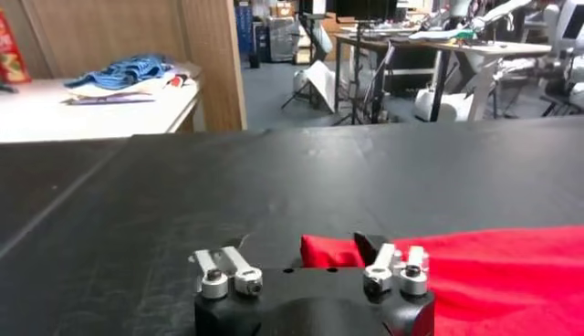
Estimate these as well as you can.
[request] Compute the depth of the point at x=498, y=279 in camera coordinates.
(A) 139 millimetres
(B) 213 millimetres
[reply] B
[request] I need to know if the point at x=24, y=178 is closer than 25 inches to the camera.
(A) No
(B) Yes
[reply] B
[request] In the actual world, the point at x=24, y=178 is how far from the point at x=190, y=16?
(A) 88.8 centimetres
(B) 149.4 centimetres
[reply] A
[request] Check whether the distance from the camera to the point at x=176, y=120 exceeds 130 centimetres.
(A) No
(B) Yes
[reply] A
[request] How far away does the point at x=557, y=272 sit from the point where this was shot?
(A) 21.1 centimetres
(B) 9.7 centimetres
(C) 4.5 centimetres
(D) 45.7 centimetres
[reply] A
